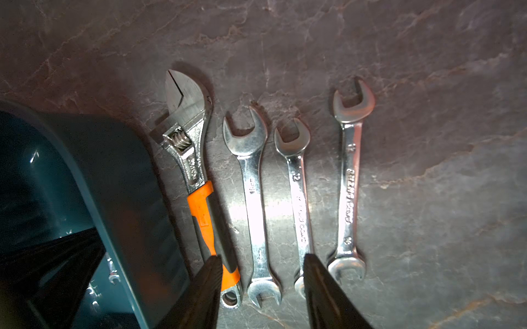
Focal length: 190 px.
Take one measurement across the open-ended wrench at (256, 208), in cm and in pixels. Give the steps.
Real size: about 14.1 cm
Edge pixels: (245, 135), (269, 294)
Apparent size = sqrt((269 - 245)^2 + (294 - 135)^2) = 161 px
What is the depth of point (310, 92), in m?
0.132
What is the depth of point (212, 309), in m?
0.084
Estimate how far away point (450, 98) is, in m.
0.118
